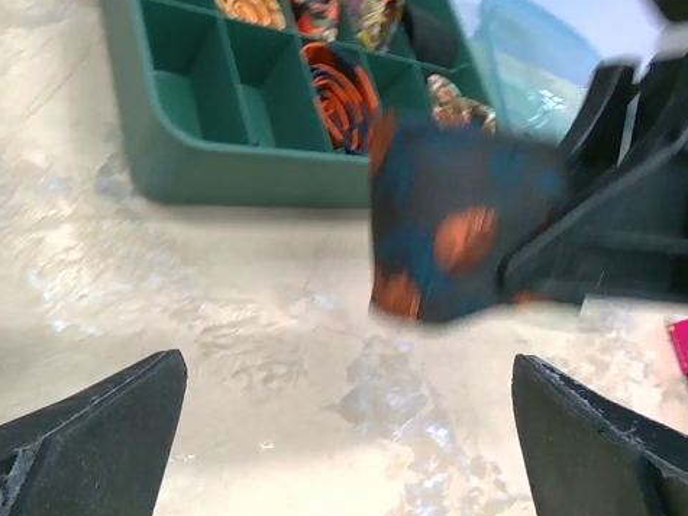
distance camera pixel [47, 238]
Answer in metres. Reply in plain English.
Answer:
Somewhere near 0.331 m.
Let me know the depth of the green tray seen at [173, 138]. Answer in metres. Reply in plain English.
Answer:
I'd estimate 0.313 m.
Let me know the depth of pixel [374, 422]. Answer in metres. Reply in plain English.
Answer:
Roughly 0.397 m.
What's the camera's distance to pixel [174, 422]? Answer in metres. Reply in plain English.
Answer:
0.142 m or so.
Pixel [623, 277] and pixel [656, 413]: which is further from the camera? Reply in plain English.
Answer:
My answer is pixel [656, 413].
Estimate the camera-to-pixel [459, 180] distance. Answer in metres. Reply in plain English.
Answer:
About 0.195 m.
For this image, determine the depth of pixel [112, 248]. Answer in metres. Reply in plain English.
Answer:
Around 0.349 m.
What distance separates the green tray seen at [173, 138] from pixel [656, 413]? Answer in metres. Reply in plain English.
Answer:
0.567 m or so.
